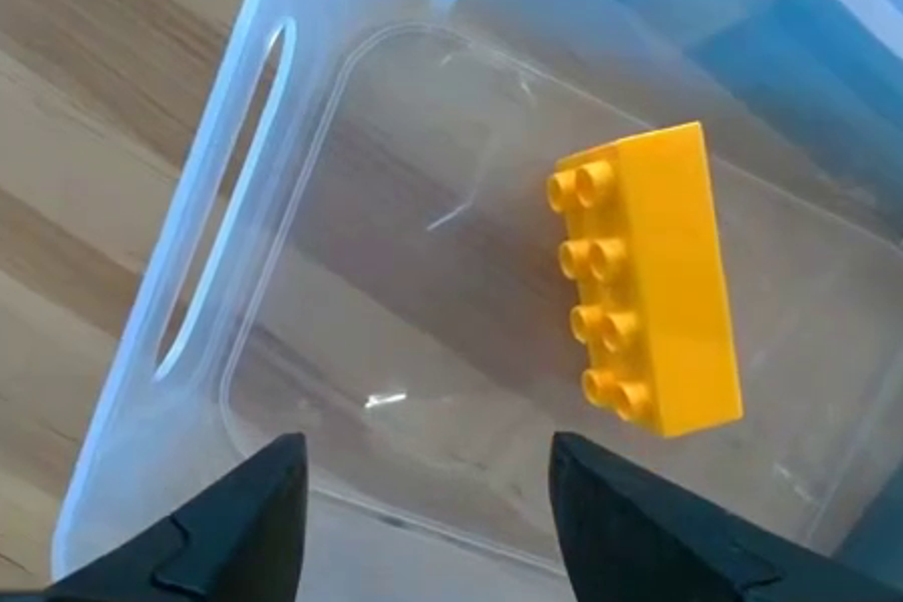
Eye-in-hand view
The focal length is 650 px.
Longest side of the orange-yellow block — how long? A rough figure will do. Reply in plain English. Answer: Around 6 cm, longest side.
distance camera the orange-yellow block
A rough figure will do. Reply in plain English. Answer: It's about 13 cm away.
